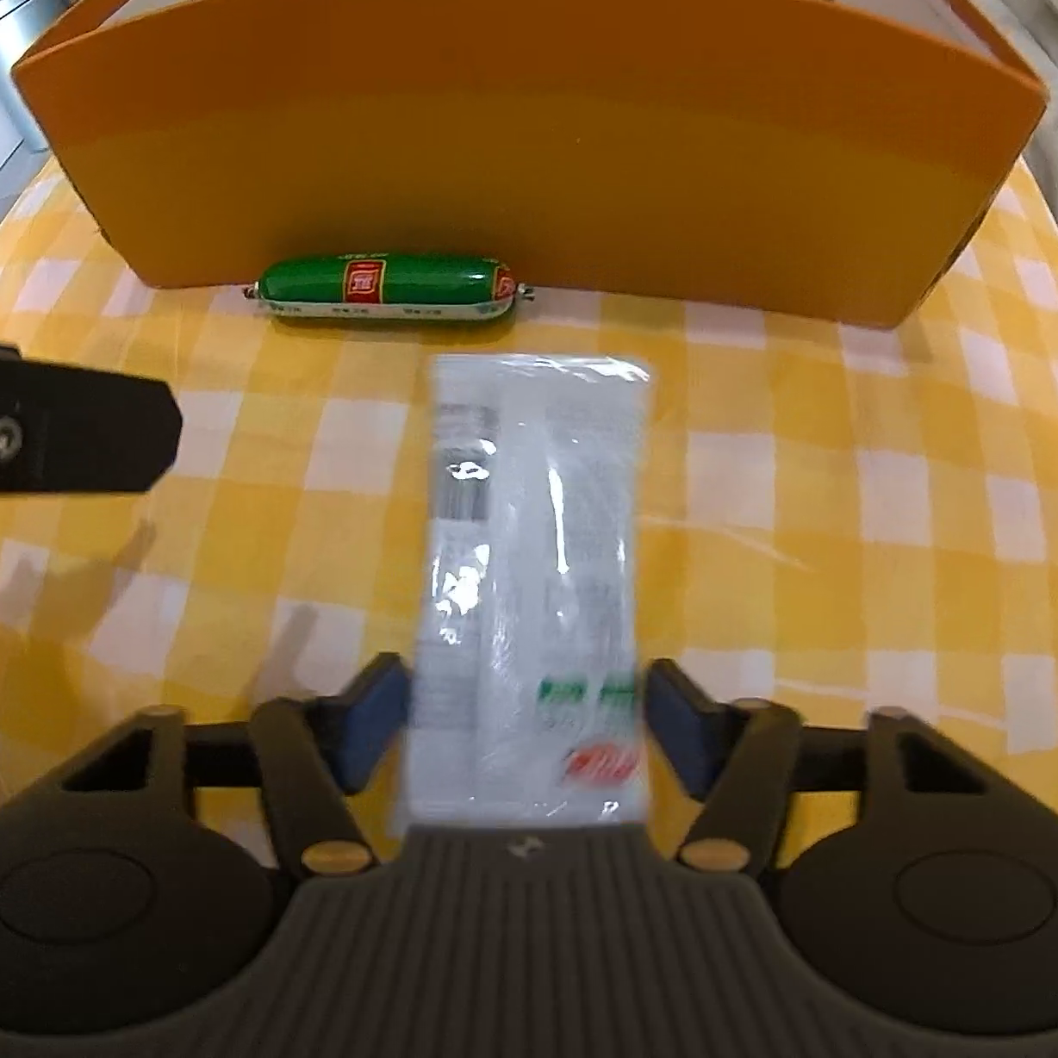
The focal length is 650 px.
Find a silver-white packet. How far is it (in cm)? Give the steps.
Location: (530, 594)
Endpoints: (423, 593), (634, 595)
Apparent size = √((634 - 423)² + (595 - 593)²) = 211 px
True size ≈ 4.9 cm
Distance from the camera = focal length × true size / apparent size = 650 × 4.9 / 211 = 15.1 cm
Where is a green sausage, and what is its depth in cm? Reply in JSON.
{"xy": [388, 288], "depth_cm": 18.6}
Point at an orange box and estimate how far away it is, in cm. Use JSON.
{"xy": [538, 128], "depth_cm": 14.7}
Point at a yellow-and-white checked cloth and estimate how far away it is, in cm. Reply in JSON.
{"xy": [926, 473], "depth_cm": 18.5}
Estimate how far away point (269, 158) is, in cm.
15.6
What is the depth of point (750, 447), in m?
0.188
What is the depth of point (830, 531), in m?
0.178
